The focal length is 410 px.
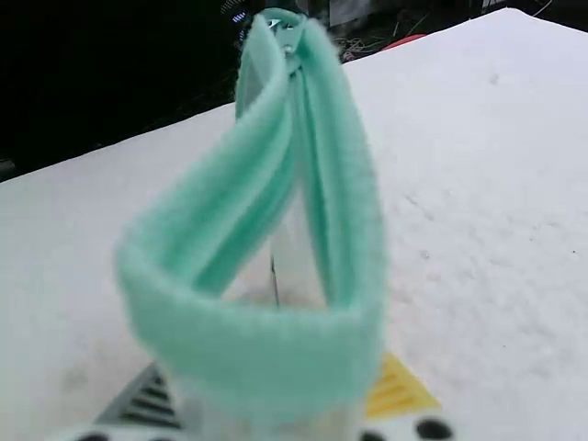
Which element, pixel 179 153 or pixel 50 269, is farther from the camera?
pixel 179 153

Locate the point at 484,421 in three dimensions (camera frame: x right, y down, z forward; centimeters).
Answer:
(10.5, 11.1, 23.0)

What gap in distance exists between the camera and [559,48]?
566 millimetres

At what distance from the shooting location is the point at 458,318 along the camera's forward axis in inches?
11.02

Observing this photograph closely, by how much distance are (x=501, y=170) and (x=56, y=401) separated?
399mm

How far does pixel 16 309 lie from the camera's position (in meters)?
0.32

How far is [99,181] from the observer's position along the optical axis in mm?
424

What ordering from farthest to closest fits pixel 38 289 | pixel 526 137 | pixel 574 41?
pixel 574 41 > pixel 526 137 > pixel 38 289

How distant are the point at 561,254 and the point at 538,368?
0.10 meters

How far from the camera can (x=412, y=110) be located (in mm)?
481

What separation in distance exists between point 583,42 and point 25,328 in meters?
0.73

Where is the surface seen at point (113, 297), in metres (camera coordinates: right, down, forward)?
(-0.139, 0.059, 0.319)

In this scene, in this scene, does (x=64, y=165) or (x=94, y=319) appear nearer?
(x=94, y=319)

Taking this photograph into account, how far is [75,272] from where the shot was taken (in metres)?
0.34

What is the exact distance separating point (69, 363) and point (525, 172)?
40.4 cm

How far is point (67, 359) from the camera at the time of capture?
28.4 centimetres

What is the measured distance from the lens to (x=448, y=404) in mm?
238
